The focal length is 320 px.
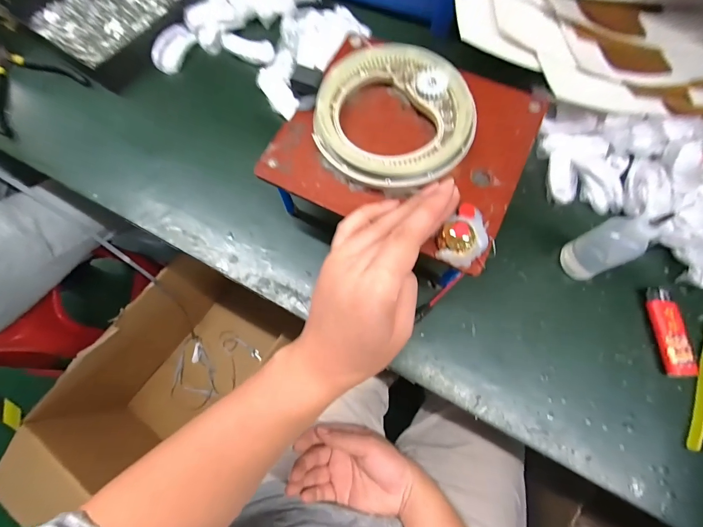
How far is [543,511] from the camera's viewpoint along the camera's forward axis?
561 mm

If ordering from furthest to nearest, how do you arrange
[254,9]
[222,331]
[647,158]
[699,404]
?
[222,331] → [254,9] → [647,158] → [699,404]

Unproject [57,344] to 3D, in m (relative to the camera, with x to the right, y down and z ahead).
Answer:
(-0.661, 0.183, 0.730)

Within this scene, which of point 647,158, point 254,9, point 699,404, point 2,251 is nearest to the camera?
point 699,404

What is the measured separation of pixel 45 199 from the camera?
58.5 centimetres

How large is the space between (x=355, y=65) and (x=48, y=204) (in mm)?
631

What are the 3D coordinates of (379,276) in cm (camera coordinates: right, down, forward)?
(1.8, 0.8, 20.6)

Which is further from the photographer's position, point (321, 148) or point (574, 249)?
point (574, 249)

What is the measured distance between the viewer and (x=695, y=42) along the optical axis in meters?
0.406

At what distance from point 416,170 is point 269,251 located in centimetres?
17.9

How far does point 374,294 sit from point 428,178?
0.107m

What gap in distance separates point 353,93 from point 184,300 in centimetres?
85.9

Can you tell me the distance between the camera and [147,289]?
30.29 inches

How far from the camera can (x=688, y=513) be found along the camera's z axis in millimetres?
265

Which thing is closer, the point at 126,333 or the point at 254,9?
the point at 254,9

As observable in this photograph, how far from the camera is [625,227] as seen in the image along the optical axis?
0.267 metres

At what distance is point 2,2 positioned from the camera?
42.4 cm

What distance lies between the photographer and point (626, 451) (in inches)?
11.00

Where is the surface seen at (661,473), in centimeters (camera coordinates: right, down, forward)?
(26.5, 17.9, 27.5)

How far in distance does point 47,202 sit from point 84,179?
26.9 centimetres

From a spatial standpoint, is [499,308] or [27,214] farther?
[27,214]

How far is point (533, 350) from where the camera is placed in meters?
0.307

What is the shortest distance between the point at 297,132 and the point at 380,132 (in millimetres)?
73
